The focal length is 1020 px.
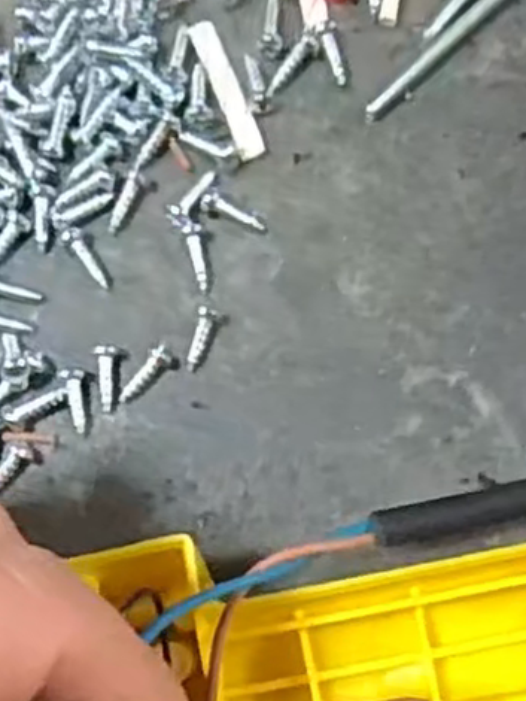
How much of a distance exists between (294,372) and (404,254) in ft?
0.11

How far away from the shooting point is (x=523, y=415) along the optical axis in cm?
20.7

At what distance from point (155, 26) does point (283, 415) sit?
8.8cm

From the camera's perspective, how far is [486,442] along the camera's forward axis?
20.5 centimetres

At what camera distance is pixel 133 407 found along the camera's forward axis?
21.3 centimetres

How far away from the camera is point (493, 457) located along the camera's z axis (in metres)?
0.20

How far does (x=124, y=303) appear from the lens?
0.716 feet

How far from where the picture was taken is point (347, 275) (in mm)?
217

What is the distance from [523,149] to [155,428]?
0.10 m

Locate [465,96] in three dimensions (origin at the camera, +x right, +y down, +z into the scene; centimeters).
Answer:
(4.3, -5.3, 22.3)

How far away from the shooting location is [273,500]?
0.21 metres

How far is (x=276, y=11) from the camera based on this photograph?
22.8 cm

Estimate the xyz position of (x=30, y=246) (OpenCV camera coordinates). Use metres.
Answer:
(-0.049, -0.021, 0.221)

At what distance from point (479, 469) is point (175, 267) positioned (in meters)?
0.08

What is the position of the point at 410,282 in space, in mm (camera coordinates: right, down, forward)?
(31, -14, 215)

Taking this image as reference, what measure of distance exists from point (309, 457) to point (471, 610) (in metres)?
0.05

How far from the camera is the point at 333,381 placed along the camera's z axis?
0.21 m

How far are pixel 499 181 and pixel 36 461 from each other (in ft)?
0.37
